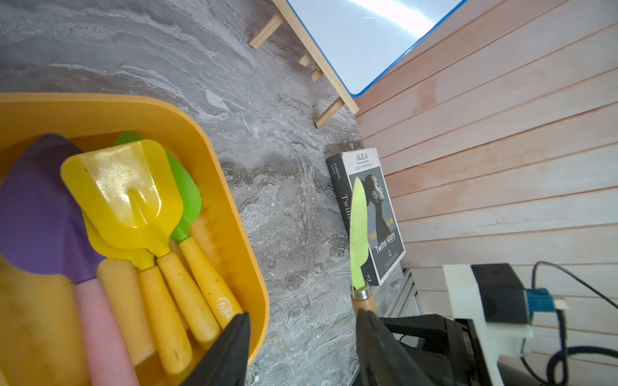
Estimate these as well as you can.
Prompt: The purple shovel or the book: which is farther from the fingertips of the gripper?
Response: The book

Prompt: In terms of horizontal position, is the yellow handle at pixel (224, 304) to the right of the gripper?
Response: No

Prompt: To reach the yellow handle, which is stationary, would the book move closer to the camera or farther from the camera?
Response: Closer

Prompt: In image coordinates, must the yellow handle move up or down to reach the purple shovel?
Response: Up

